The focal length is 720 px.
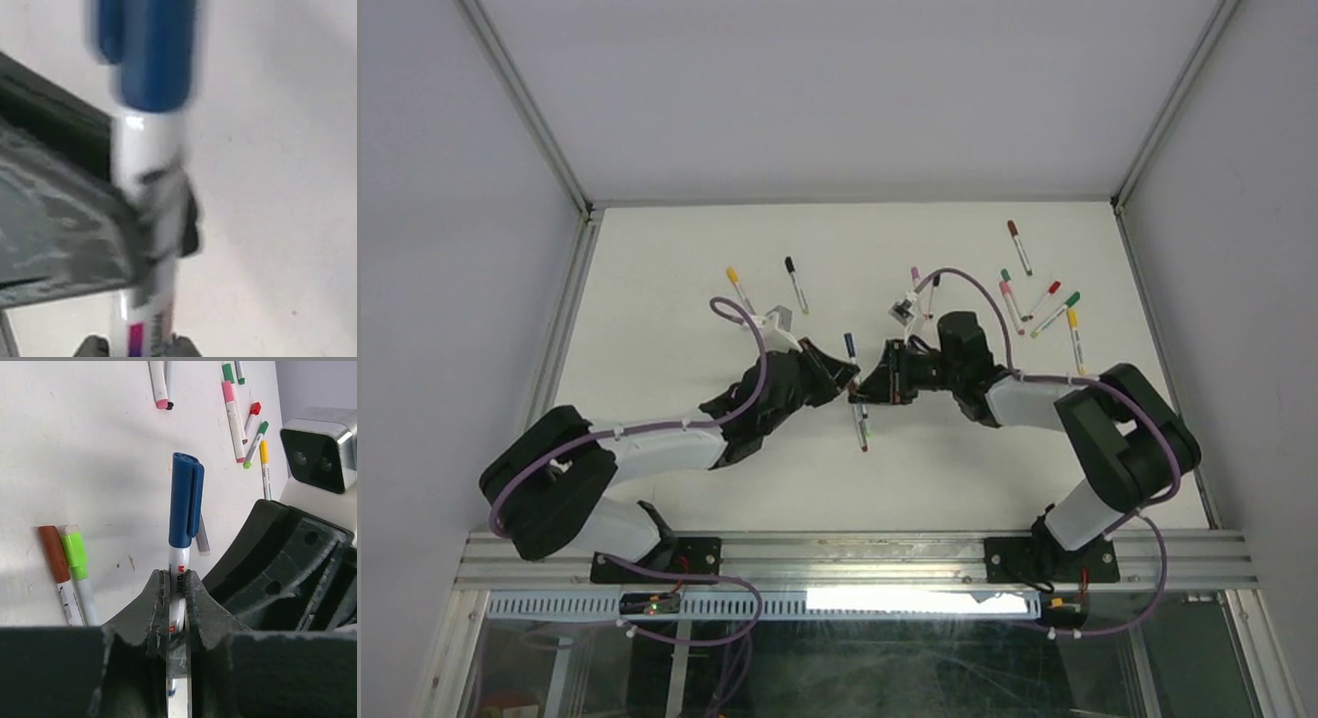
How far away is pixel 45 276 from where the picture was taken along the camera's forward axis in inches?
4.11

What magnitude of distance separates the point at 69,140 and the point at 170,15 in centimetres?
3.5

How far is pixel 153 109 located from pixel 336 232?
0.140m

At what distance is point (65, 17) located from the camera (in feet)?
1.284

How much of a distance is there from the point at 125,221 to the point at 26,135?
0.066ft

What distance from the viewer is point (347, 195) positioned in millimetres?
219

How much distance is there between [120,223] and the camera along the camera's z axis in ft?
0.320

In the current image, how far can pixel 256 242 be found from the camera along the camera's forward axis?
0.247 meters

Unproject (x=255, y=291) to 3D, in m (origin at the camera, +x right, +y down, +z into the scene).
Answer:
(0.026, 0.039, 0.244)

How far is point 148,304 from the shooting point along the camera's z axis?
11.0 centimetres

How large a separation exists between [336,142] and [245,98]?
0.048m

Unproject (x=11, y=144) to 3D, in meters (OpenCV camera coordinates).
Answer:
(-0.024, -0.005, 0.102)

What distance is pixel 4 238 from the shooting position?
0.345ft

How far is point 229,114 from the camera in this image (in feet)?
0.886

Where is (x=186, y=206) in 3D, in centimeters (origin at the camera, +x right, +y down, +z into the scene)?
(0.1, 0.4, 10.8)

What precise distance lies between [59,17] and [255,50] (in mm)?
165

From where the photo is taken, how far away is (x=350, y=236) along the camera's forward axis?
216 millimetres
